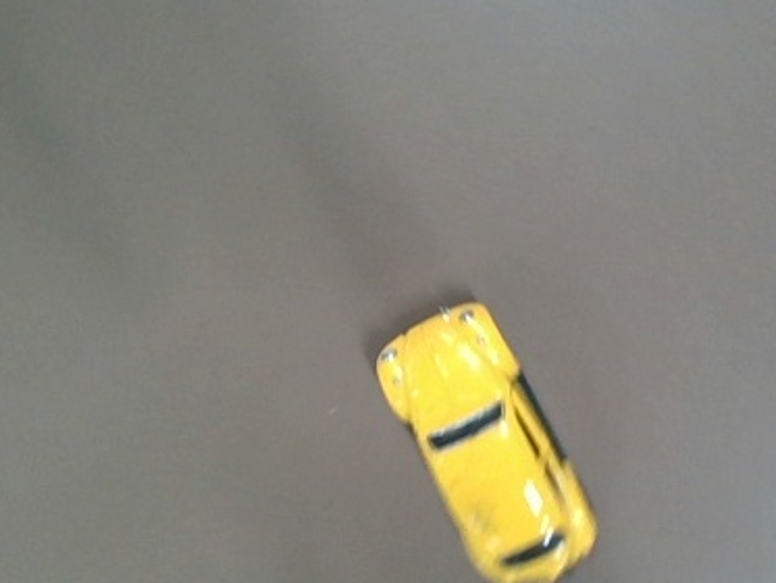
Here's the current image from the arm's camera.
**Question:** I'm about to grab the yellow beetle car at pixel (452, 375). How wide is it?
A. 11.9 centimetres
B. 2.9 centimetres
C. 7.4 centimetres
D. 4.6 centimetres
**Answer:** D

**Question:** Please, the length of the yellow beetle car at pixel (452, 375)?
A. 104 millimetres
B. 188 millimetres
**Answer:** A

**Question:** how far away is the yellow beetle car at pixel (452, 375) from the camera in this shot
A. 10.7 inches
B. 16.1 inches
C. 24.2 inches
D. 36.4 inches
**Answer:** A

